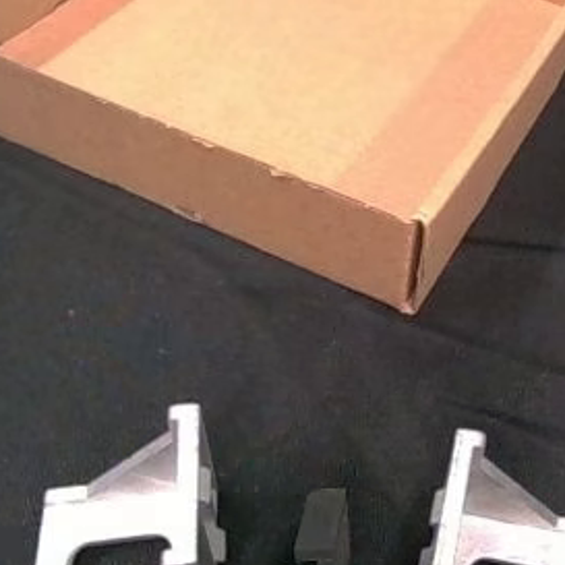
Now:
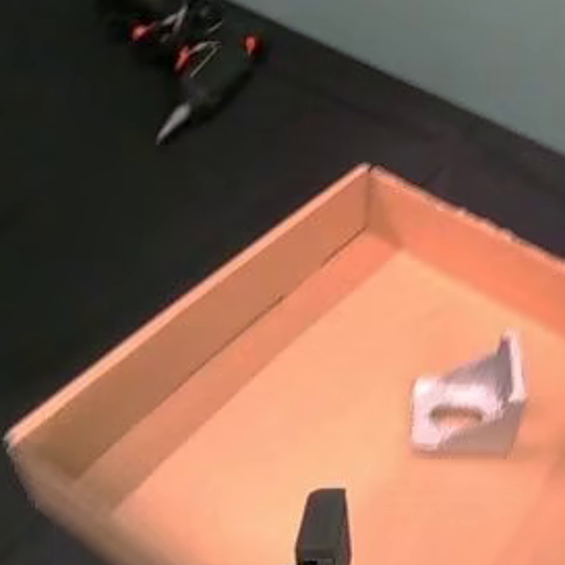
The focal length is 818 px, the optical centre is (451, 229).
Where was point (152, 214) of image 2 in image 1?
out of view
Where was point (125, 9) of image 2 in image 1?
out of view
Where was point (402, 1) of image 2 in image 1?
out of view
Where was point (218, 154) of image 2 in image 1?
out of view
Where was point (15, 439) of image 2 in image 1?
out of view
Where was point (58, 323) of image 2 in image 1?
out of view
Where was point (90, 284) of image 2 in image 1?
out of view
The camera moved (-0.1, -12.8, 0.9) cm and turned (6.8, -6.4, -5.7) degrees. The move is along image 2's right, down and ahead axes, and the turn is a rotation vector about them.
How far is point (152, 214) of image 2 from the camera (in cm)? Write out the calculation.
Same point in image 1: out of view, so can't triangulate
Depth by eye ≈ 42.1 cm
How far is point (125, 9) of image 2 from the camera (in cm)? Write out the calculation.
Same point in image 1: out of view, so can't triangulate
Depth by eye ≈ 51.1 cm
